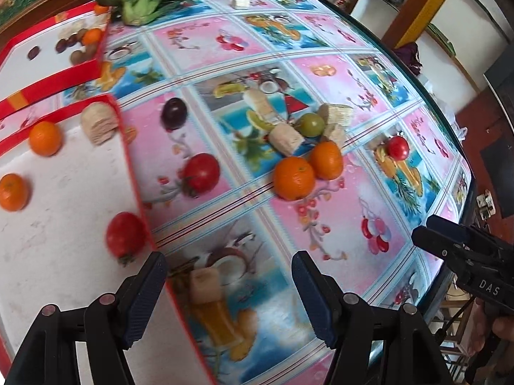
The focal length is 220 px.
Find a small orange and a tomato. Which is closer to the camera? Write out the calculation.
Small orange: at (294, 179), depth ≈ 16.7 cm
Tomato: at (125, 230), depth ≈ 13.7 cm
Compare the depths: 13.7 < 16.7
Closer to the camera: tomato
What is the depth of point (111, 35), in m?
0.243
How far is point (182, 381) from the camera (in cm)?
12.7
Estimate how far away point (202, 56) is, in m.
0.236
